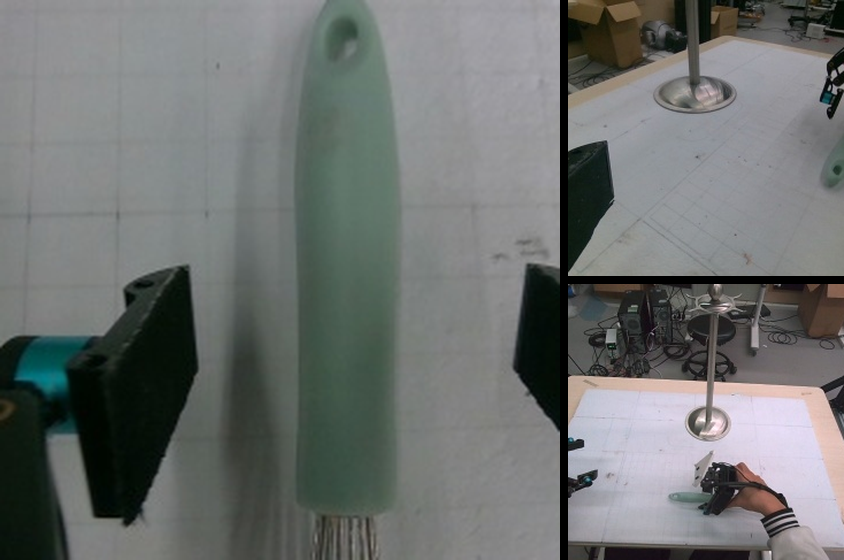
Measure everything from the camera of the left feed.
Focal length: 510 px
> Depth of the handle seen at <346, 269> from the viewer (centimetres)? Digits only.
11.1
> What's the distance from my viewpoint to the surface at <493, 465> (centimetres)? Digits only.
12.9
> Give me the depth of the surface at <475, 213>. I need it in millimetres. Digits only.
136
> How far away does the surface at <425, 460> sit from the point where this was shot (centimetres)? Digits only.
12.9
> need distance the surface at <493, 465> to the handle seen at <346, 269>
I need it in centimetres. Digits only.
6.7
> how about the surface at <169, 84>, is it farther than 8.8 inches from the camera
No
